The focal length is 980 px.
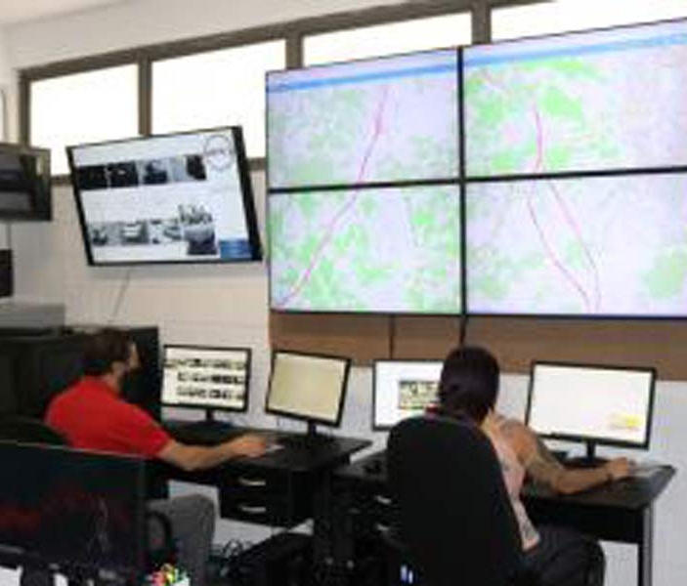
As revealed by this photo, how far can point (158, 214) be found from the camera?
4.65 m

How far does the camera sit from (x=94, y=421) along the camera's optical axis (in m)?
3.56

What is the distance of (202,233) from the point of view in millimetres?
4531

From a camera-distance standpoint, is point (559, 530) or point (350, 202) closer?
point (559, 530)

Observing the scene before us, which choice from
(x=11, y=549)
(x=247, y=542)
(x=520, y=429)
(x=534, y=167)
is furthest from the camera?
(x=247, y=542)

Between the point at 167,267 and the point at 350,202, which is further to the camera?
the point at 167,267

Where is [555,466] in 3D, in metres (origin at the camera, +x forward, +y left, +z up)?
(3.08, -0.67, -0.55)

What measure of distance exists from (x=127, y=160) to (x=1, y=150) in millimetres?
682

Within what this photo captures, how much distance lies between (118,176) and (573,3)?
2246 millimetres

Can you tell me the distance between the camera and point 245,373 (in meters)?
4.38

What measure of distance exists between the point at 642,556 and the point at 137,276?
2922 millimetres

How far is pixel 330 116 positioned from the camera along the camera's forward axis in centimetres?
405

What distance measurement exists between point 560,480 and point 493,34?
1.93 meters

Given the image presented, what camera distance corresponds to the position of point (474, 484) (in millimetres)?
2521

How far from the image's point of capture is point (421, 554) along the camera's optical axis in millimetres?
2703

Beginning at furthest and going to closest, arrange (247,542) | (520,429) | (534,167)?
(247,542)
(534,167)
(520,429)

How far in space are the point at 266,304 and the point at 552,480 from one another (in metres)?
1.85

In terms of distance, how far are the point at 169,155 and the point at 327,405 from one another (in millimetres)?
1418

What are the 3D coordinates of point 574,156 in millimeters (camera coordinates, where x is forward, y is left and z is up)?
(3539, -834, 493)

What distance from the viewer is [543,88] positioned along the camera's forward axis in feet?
11.7

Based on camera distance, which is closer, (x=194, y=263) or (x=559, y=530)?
(x=559, y=530)

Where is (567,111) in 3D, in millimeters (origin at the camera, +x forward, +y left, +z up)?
(3539, -809, 656)

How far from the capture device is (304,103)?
4.11 metres
